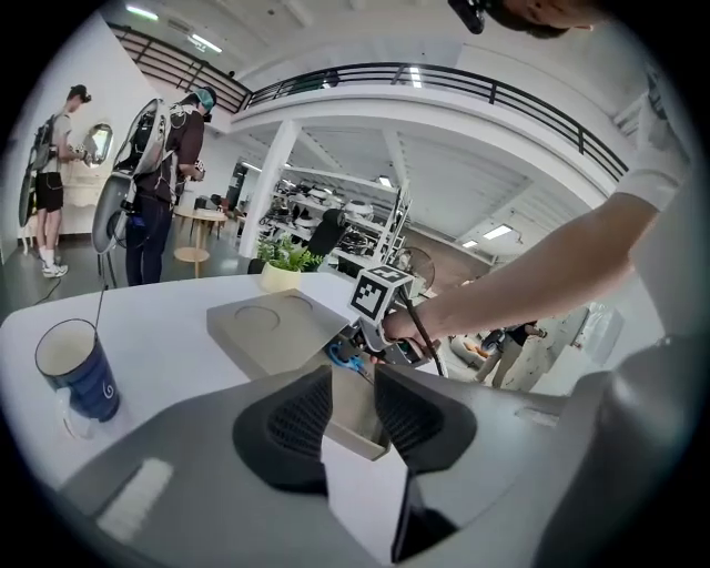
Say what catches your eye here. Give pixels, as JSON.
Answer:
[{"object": "blue cup", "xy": [77, 373]}]

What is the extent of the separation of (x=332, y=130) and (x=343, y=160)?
121.1 centimetres

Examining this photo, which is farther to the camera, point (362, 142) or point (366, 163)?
point (366, 163)

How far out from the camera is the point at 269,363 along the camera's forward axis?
0.670 feet

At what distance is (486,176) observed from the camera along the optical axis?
1850 millimetres

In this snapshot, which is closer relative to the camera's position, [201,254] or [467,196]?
[201,254]

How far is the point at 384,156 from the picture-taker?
2.698m

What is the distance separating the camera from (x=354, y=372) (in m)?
0.297

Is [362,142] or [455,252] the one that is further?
[455,252]

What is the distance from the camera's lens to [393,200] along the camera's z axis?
193.3cm

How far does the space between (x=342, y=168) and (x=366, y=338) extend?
16.161 feet

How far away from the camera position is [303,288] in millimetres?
578

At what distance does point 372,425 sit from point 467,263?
574.0 cm

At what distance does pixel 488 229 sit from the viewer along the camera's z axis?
3.387 metres

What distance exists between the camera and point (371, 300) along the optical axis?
25.5 centimetres

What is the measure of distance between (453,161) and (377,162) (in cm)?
160.2

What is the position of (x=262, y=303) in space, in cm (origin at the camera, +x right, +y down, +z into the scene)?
(-18.9, 4.2, 31.6)

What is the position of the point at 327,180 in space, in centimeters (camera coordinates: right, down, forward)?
(-40.4, -155.7, 228.0)
